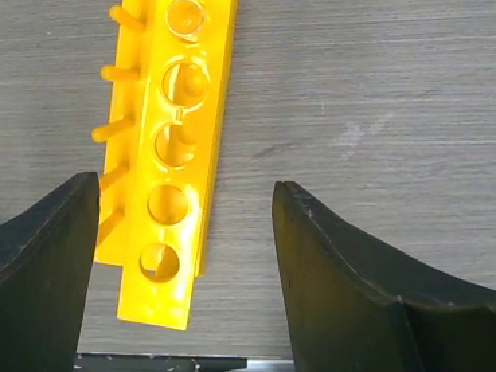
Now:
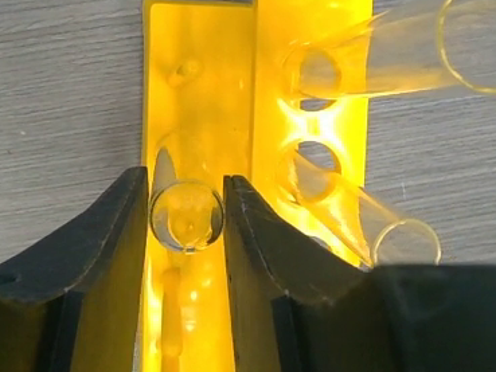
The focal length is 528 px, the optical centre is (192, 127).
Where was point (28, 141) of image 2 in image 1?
[52, 39]
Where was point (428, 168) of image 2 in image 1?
[344, 93]
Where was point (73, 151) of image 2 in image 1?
[81, 49]
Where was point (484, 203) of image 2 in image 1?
[388, 126]
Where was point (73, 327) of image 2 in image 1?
on the gripper
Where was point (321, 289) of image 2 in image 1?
on the gripper
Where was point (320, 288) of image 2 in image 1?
on the gripper
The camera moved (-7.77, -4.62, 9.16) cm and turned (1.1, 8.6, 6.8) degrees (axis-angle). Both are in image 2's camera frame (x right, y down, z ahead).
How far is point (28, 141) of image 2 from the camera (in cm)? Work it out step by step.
Match in image 1: (52, 39)
Lens distortion: small
With the camera's turn undone = (52, 39) rotated by (-1.1, -8.6, -6.8) degrees = (-46, 68)
Disparity in x = -46 - 28 = -74 px
Pixels from centre = -46 - 192 = -238 px
Depth = (focal length * move right - pixels from centre * move ahead) / disparity = (528 * (-7.77) - (-238) * 9.16) / (-74) = (-4102.56 - (-2180.08)) / (-74) = -1922.48 / (-74) = 26.0 cm
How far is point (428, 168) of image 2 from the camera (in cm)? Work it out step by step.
Match in image 1: (344, 93)
Lens distortion: small
With the camera's turn undone = (344, 93) rotated by (-1.1, -8.6, -6.8) degrees = (257, 91)
Disparity in x = 257 - 428 = -171 px
Pixels from centre = 257 - 192 = 65 px
Depth = (focal length * move right - pixels from centre * move ahead) / disparity = (528 * (-7.77) - 65 * 9.16) / (-171) = (-4102.56 - 595.4) / (-171) = -4697.96 / (-171) = 27.5 cm
